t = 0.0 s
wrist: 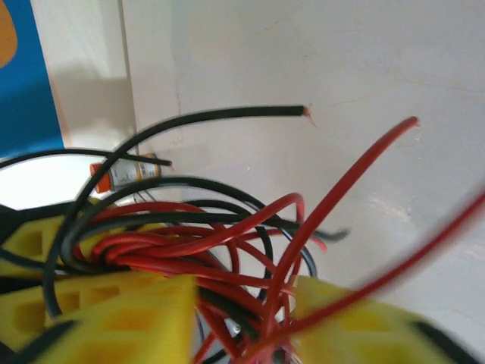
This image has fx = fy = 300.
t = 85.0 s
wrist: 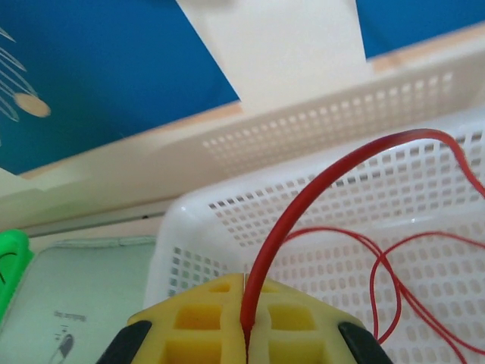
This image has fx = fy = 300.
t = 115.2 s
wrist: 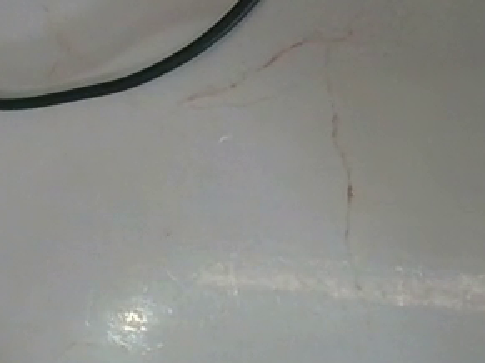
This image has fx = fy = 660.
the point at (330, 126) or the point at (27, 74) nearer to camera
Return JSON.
{"result": "point at (330, 126)"}

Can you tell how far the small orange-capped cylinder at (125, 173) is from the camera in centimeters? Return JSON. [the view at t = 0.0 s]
{"result_cm": 50.0}

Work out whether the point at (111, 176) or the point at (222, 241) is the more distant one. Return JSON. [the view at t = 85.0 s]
{"result": "point at (111, 176)"}

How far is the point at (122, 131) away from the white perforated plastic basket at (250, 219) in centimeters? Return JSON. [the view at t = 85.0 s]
{"result_cm": 19.4}

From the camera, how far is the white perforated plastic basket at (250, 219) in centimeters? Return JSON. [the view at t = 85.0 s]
{"result_cm": 31.7}

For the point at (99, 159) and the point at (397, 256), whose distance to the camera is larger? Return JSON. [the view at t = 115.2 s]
{"result": "point at (99, 159)"}

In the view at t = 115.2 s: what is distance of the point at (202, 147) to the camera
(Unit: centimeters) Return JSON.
{"result_cm": 15.9}

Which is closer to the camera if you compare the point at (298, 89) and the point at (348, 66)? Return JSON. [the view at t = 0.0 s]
{"result": "point at (348, 66)"}

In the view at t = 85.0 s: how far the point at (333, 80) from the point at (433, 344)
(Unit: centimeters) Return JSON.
{"result_cm": 23.8}

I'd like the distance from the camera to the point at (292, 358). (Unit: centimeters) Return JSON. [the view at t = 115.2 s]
{"result_cm": 16.7}

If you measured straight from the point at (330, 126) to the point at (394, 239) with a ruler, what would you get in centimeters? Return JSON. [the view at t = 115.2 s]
{"result_cm": 2.9}

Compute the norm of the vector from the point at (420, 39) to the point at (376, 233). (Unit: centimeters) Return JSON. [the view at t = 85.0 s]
{"result_cm": 17.5}

